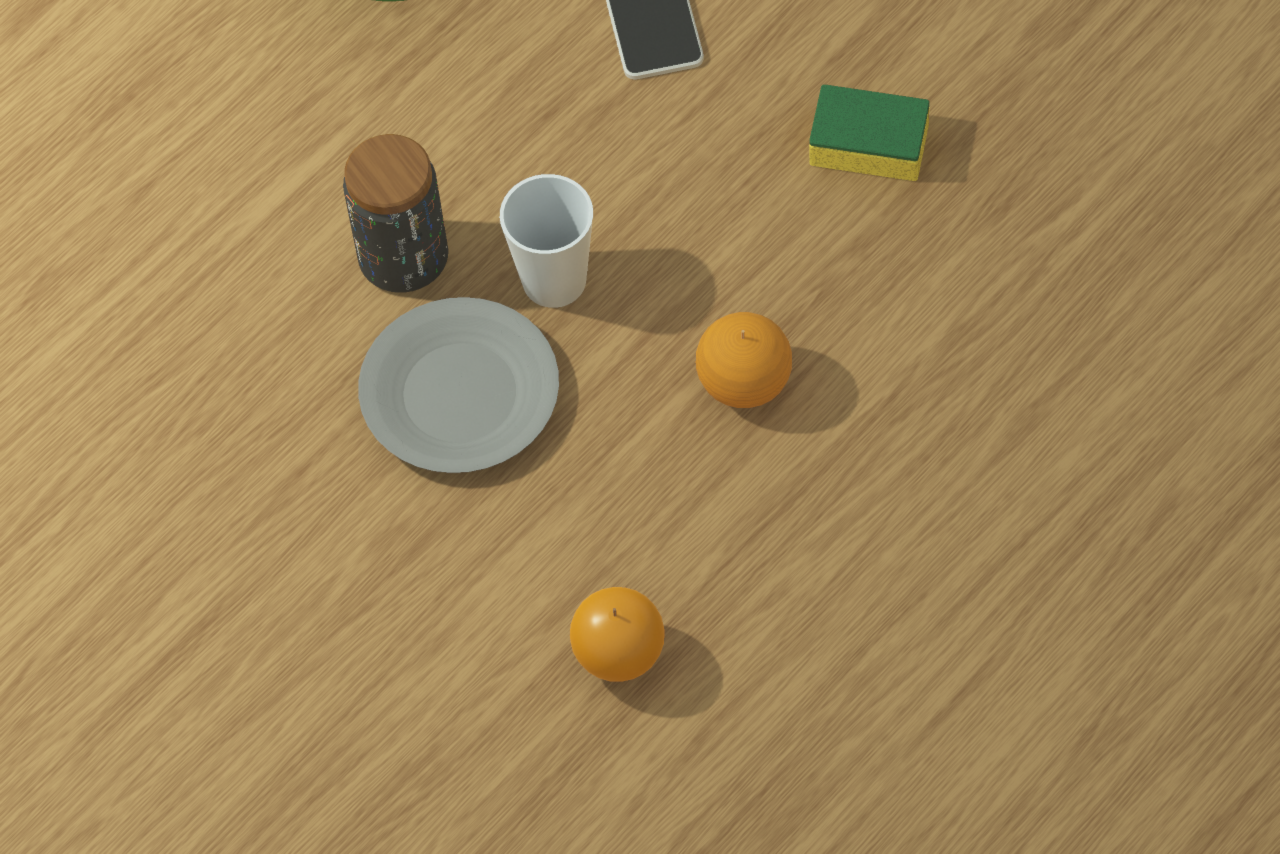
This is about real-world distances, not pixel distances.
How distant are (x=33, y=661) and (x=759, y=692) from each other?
0.57 metres

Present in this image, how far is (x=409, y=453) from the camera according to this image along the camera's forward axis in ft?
10.20

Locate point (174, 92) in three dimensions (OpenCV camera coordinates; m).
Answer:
(-0.399, -0.286, 3.308)

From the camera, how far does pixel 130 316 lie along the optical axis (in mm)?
3201

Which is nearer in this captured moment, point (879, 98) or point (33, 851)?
point (33, 851)

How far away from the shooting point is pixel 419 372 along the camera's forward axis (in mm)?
3159

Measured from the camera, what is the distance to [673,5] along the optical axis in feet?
10.89

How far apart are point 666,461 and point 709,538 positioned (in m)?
0.08

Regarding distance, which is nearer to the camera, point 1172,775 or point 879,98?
point 1172,775

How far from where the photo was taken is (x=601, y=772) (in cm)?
298.4

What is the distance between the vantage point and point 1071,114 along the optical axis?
10.689 feet

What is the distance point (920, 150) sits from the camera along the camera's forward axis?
3212 millimetres

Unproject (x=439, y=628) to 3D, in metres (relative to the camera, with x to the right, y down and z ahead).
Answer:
(-0.158, 0.159, 3.050)

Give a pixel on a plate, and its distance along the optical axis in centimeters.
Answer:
[458,385], 315.2 centimeters

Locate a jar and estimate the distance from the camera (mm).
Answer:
(395, 213), 3093 mm

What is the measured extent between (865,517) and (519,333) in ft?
1.07

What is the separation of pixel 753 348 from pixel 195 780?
21.91 inches

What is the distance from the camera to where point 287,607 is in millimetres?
3065
